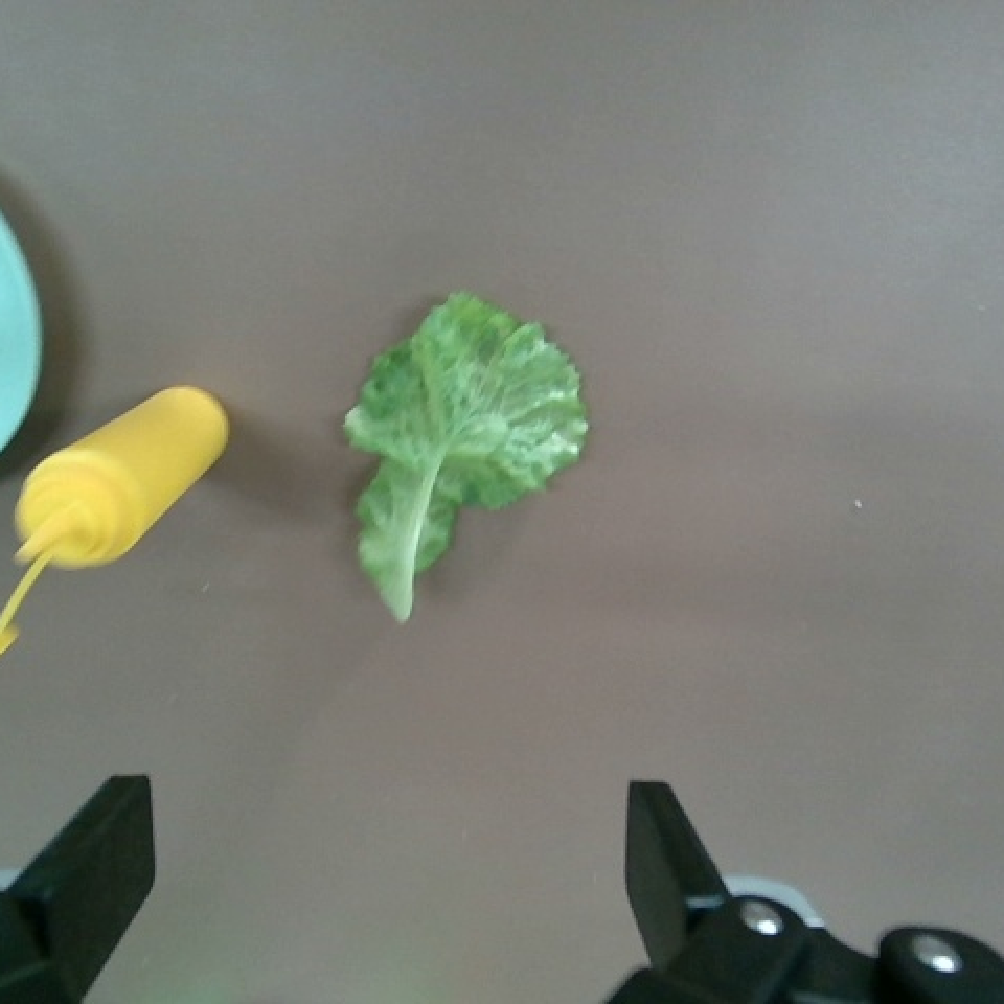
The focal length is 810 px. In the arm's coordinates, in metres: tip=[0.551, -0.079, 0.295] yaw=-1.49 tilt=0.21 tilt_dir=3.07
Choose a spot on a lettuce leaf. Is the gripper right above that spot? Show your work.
Lettuce leaf: pixel (471, 408)
Spot straight below the gripper: (440, 452)
Error right in the picture ≈ 0.016 m
Error up in the picture ≈ 0.023 m
Picture right, in the arm's axes = (cos(yaw), sin(yaw)) = (cos(-1.49), sin(-1.49)) = (0.081, -0.997)
Picture up, in the arm's axes = (-sin(yaw), cos(yaw)) = (0.997, 0.081)
Move = error right * picture right + error up * picture up = 0.016 * (0.081, -0.997) + 0.023 * (0.997, 0.081) = (0.024, -0.014) m
New position = tip + move = (0.551, -0.079) + (0.024, -0.014) = (0.575, -0.093) m
Length of the move = sqrt(0.024^2 + (-0.014)^2) = 0.028 m
Lined up (within 0.02 m)? 0.028 >= 0.02, so no
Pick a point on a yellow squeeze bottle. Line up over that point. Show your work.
Yellow squeeze bottle: pixel (95, 496)
Spot straight below the gripper: (440, 452)
Error right in the picture ≈ -0.129 m
Error up in the picture ≈ 0.015 m (measured in the arm's xy plane; from this camera angle, the point appears below the landing spot)
Picture right, in the arm's axes = (cos(yaw), sin(yaw)) = (cos(-1.49), sin(-1.49)) = (0.081, -0.997)
Picture up, in the arm's axes = (-sin(yaw), cos(yaw)) = (0.997, 0.081)
Move = error right * picture right + error up * picture up = -0.129 * (0.081, -0.997) + 0.015 * (0.997, 0.081) = (0.005, 0.130) m
New position = tip + move = (0.551, -0.079) + (0.005, 0.130) = (0.556, 0.051) m
Length of the move = sqrt(0.005^2 + 0.130^2) = 0.130 m
Already lined up (within 0.02 m)? 0.130 >= 0.02, so no
